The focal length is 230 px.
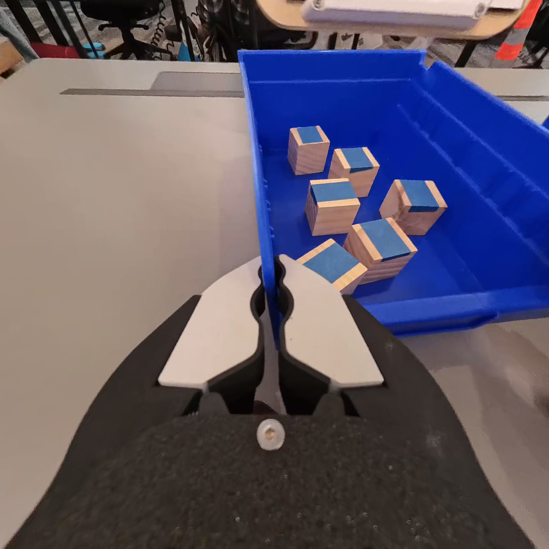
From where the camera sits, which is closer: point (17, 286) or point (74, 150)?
point (17, 286)

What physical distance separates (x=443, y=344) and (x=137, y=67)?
72.3 centimetres

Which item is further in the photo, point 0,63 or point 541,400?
point 0,63

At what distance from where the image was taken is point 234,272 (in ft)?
0.358

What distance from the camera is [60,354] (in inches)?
6.88

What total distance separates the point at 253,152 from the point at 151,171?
221 millimetres

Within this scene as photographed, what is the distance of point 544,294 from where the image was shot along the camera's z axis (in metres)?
0.142

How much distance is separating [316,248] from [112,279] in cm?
18.6

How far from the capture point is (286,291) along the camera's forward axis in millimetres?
97

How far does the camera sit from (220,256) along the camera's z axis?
0.753ft

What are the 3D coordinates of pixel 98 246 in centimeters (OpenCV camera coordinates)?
(-17.6, -2.8, 23.1)

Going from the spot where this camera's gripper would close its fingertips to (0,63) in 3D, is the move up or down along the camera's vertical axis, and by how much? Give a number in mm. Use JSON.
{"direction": "up", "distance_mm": 403}

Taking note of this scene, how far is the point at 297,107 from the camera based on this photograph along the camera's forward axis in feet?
0.938

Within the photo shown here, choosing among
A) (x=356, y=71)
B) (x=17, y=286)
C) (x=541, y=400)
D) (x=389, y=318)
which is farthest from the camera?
(x=356, y=71)

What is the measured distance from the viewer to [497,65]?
1.321 meters

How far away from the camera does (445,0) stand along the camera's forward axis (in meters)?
0.266

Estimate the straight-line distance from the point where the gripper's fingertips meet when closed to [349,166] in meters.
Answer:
0.162

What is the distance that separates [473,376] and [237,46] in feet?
7.104

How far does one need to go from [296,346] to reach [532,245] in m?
0.210

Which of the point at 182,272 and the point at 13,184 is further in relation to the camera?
the point at 13,184

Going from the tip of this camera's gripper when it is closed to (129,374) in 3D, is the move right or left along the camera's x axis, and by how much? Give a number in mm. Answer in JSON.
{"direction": "left", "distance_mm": 40}

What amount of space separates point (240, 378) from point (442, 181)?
0.280m

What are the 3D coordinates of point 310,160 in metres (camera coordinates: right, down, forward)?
(0.044, -0.139, 0.279)

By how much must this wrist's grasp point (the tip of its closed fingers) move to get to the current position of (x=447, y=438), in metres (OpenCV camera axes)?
(0.040, 0.047, -0.091)

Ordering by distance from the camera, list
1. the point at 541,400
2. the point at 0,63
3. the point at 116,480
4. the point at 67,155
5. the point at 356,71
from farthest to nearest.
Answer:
1. the point at 0,63
2. the point at 67,155
3. the point at 356,71
4. the point at 541,400
5. the point at 116,480

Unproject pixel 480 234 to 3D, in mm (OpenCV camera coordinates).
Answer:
(182, -35, 204)

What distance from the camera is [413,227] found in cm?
23.0
